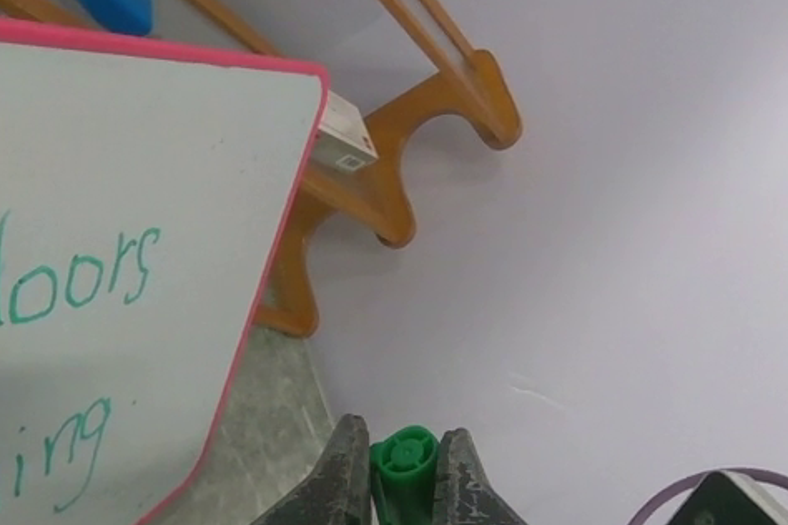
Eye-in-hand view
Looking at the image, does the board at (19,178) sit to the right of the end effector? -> No.
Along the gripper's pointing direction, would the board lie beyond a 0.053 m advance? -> Yes.
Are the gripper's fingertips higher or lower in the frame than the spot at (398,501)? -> Higher.
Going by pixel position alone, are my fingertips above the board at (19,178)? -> No.
